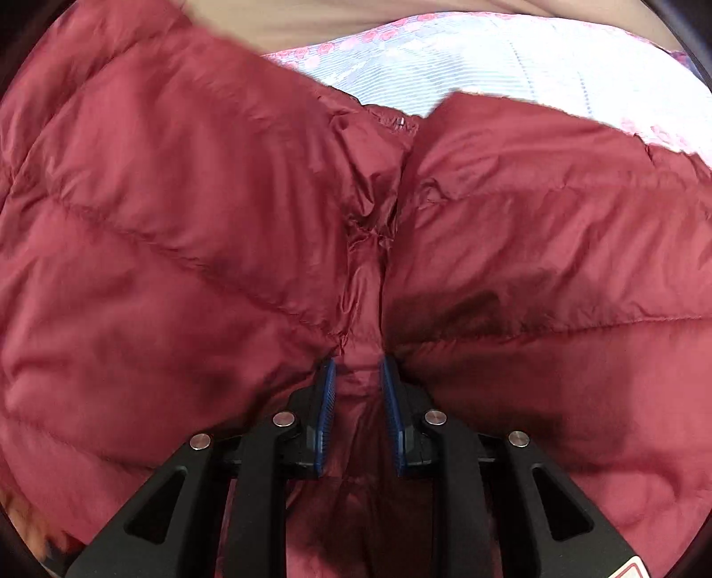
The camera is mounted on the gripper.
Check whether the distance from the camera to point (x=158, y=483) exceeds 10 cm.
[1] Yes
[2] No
[2]
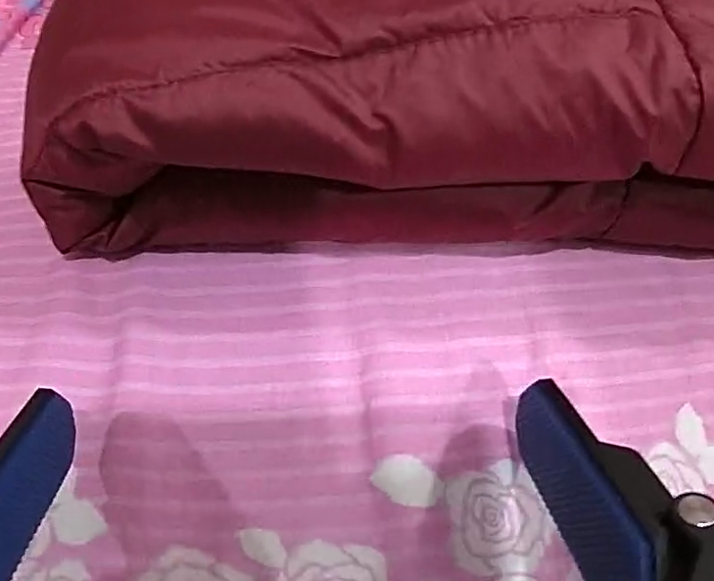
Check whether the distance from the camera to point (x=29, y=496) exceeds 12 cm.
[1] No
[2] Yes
[1]
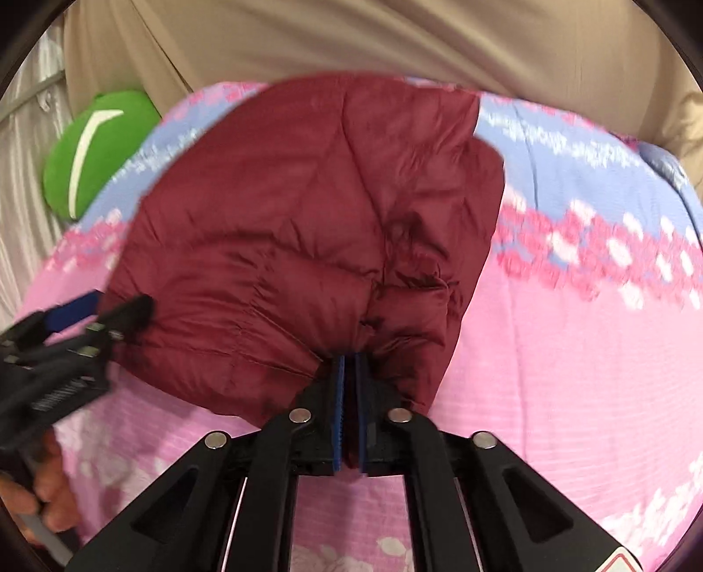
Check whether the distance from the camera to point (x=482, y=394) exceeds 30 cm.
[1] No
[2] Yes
[1]
